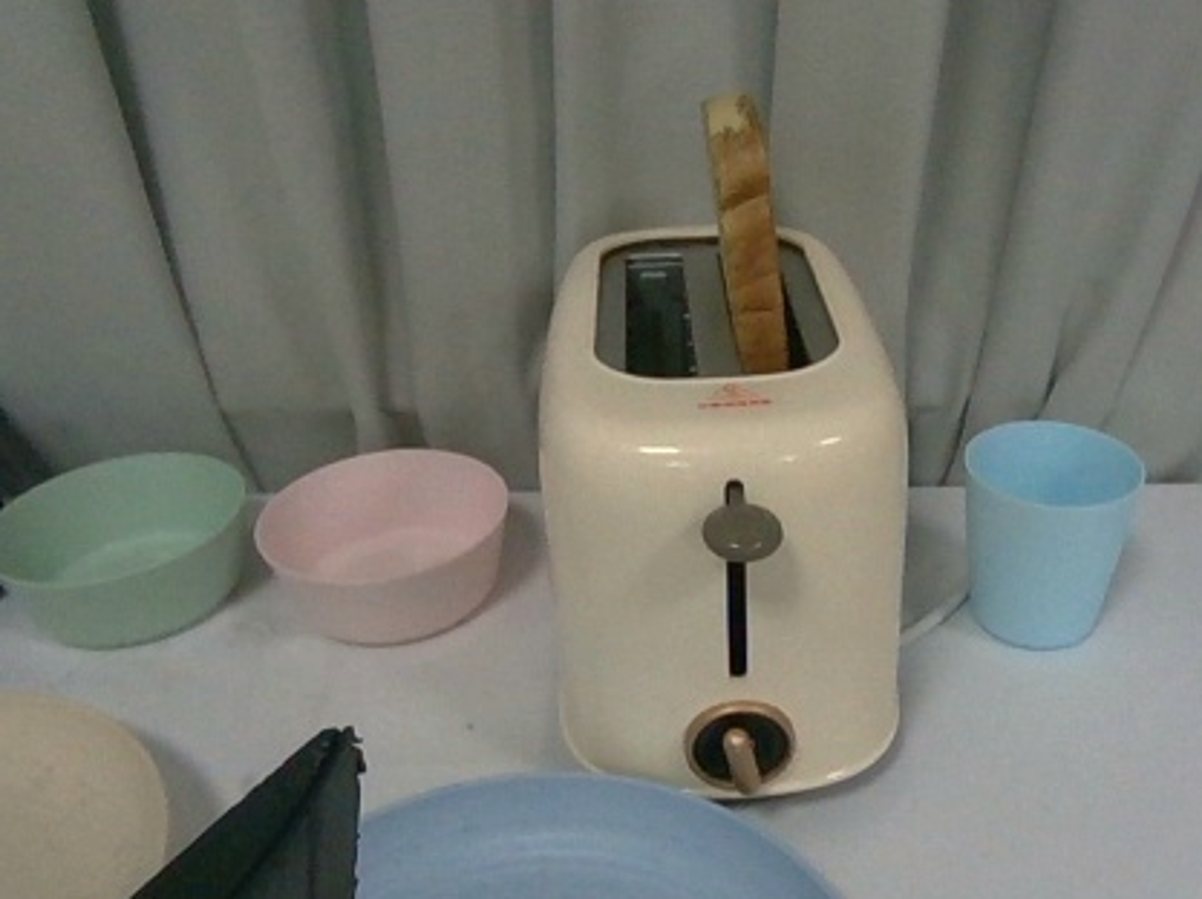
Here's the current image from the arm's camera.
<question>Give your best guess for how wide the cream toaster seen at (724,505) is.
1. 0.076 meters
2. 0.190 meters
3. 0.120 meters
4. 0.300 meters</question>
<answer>3. 0.120 meters</answer>
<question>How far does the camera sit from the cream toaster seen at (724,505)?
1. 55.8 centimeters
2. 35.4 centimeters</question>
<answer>2. 35.4 centimeters</answer>
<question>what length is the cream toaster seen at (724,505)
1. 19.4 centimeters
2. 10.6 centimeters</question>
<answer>1. 19.4 centimeters</answer>
